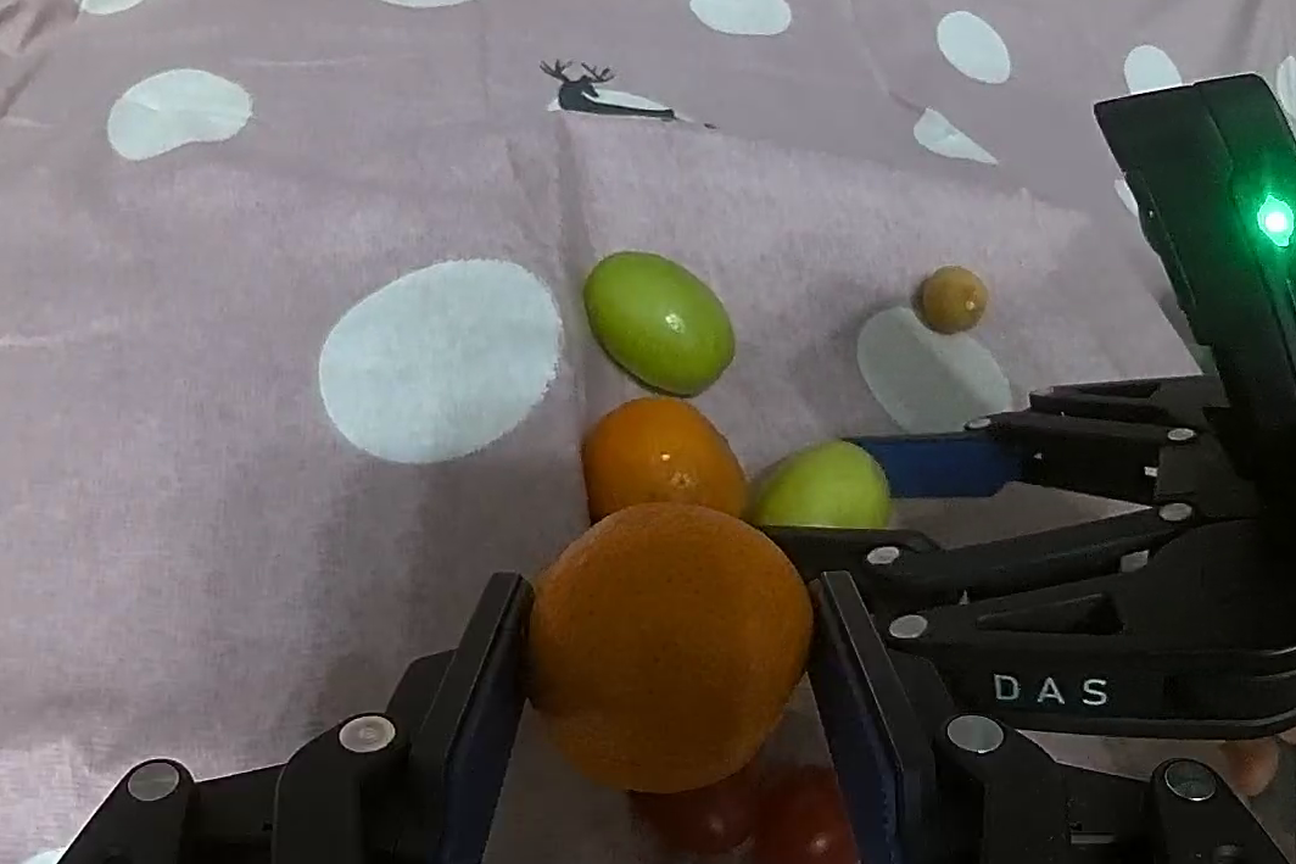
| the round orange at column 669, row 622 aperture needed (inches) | 1.5 |
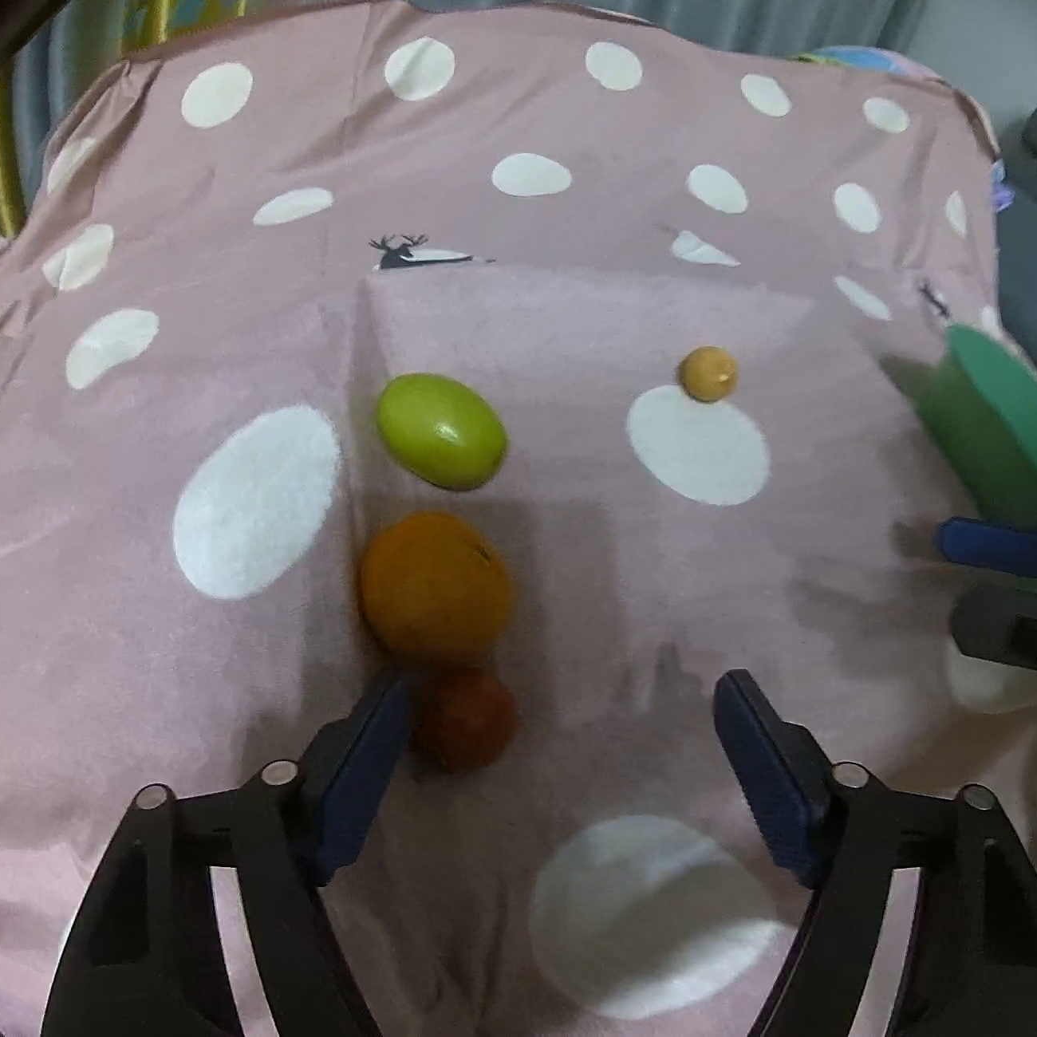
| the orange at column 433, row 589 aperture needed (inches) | 1.6 |
